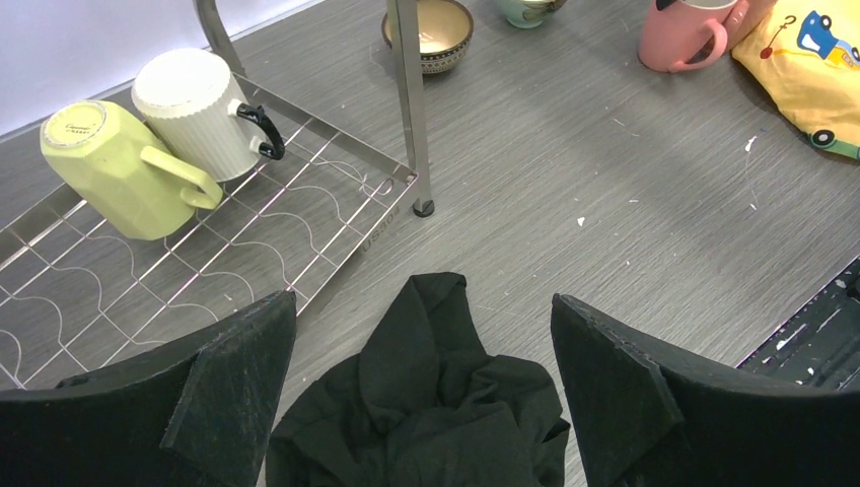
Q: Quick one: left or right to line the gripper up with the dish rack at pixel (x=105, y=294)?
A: left
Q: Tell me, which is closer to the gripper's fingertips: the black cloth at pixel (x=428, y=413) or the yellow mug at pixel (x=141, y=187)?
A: the black cloth
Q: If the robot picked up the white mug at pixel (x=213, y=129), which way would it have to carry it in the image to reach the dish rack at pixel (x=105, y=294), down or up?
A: down
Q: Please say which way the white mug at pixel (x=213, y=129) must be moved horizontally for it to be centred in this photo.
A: right
